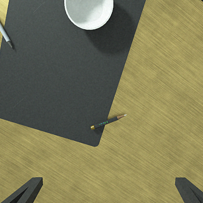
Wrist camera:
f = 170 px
How far back from the lens is the pencil seen at [106, 122]? In cm, please. Answer: About 40.4 cm
At what distance from the camera does the point at [103, 172] appear? In cm, please. Answer: About 44.3 cm
Please tell me whether the point at [137, 166] or the bowl seen at [89, 12] is farther from the camera. Answer: The point at [137, 166]
I want to know how far the point at [154, 49] is from the camera. In cm, please. Answer: About 37.4 cm
What's the depth of the point at [121, 151] in this frame? In cm, please. Answer: About 42.8 cm
How far does the point at [1, 143] lie from the point of view of this shot? In cm, please. Answer: About 44.7 cm
